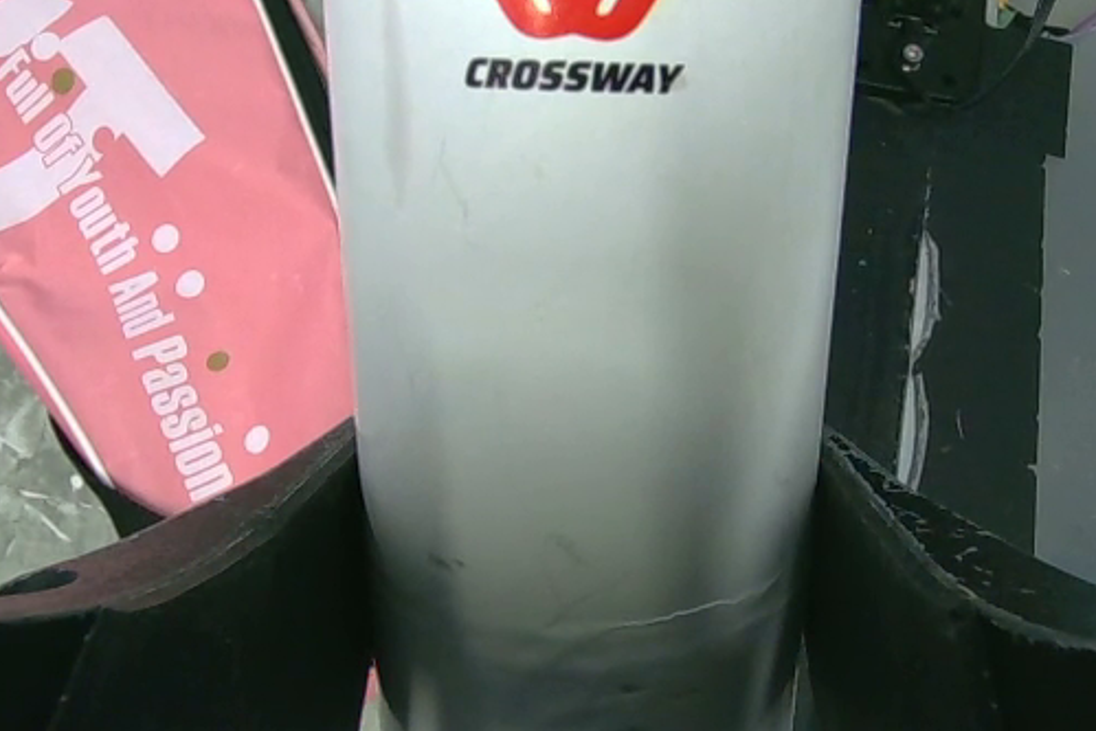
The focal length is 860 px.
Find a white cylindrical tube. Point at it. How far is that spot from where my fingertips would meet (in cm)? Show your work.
Where the fingertips would meet: at (602, 435), depth ≈ 14.9 cm
White cylindrical tube: at (591, 3), depth ≈ 7.8 cm
Forward = object depth - fingertip depth = 7.8 - 14.9 = -7.1 cm
Right of the fingertips ≈ 0.2 cm
Down from the fingertips ≈ -4.8 cm
Straight-line distance = √(forward² + right² + down²) = √((-7.1)² + 0.2² + (-4.8)²) = 8.6 cm
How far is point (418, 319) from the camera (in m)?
0.091
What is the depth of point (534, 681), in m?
0.100
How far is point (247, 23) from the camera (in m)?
0.377
